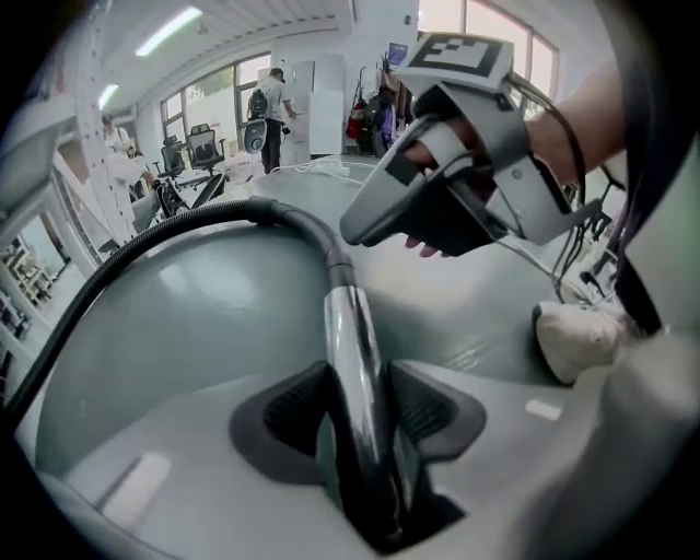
[INFO] camera depth of the wand @ (352, 362): 9.6 cm.
[INFO] the spot at pixel (260, 292) distance from viewpoint: 16.1 cm.
[INFO] proximity winner the spot at pixel (436, 341) vs the spot at pixel (322, 152): The spot at pixel (436, 341).
[INFO] which farther the spot at pixel (308, 131) or the spot at pixel (230, 155): The spot at pixel (230, 155).
